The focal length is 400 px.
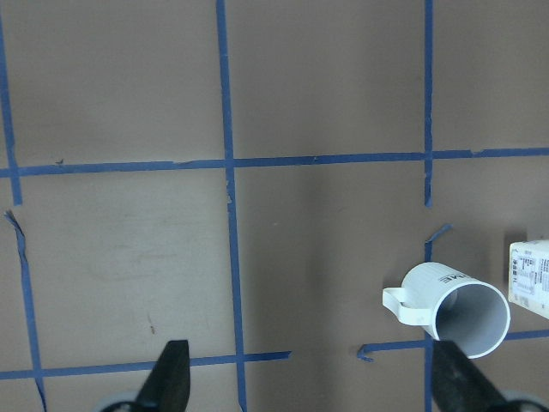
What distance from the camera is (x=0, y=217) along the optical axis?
0.448 meters

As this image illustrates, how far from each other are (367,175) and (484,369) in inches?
11.88

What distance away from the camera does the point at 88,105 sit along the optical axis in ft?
1.454

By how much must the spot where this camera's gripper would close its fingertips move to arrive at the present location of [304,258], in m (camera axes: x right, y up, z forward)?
(0.021, -0.005, 0.323)

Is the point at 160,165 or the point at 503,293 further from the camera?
the point at 503,293

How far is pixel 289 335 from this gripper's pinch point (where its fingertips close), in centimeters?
34.6

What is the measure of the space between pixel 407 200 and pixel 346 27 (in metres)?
0.216

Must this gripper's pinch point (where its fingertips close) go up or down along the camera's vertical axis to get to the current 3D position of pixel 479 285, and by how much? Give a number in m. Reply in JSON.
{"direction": "down", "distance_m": 0.026}

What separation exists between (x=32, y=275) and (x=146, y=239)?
137 millimetres

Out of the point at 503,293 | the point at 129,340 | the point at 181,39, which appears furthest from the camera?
the point at 503,293

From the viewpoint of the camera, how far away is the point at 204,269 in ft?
1.556

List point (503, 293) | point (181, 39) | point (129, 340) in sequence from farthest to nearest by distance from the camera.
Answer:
point (503, 293) → point (129, 340) → point (181, 39)

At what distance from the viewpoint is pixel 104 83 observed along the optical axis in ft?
1.450

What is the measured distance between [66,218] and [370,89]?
381 mm

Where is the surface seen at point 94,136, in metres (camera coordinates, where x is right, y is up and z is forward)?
(-0.205, 0.081, 0.447)

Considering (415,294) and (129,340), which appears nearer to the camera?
(415,294)

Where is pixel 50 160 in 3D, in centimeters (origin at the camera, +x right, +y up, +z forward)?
(-25.4, 5.3, 44.6)

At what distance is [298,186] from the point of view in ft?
1.552

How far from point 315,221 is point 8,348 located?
391mm

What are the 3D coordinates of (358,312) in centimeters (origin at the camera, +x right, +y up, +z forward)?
(10.3, -13.1, 49.6)

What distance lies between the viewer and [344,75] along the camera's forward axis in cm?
46.3

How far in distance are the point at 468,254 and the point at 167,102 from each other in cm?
40.9

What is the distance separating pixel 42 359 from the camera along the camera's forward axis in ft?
1.539

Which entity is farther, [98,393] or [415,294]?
[98,393]

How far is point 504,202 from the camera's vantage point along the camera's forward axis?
49.7cm

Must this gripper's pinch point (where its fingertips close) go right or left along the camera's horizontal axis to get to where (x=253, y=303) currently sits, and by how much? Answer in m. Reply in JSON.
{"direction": "left", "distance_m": 0.041}

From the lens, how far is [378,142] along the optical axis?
1.559 feet
